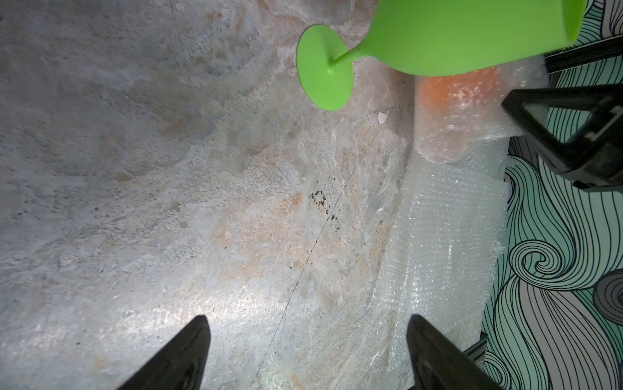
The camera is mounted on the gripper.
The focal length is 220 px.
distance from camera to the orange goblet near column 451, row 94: 0.238 m.
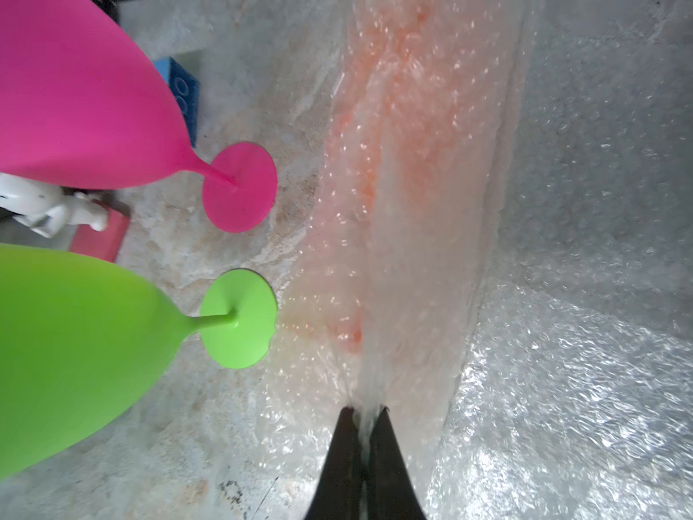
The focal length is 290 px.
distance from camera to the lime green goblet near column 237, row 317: 0.240 m.
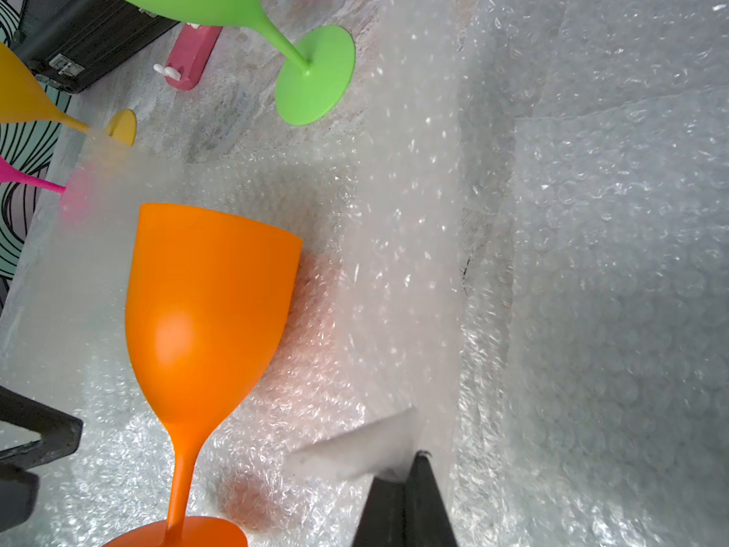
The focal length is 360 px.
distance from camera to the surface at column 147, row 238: 0.185 m.
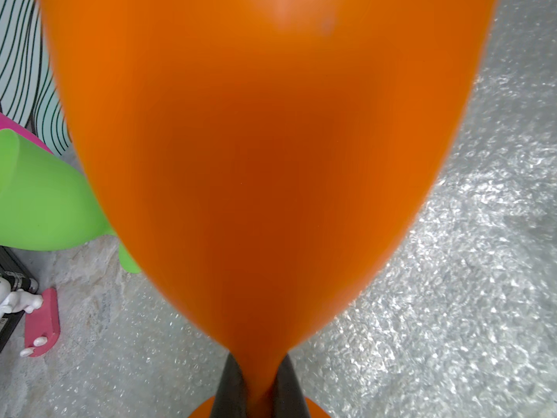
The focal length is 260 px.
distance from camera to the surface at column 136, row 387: 0.256 m.
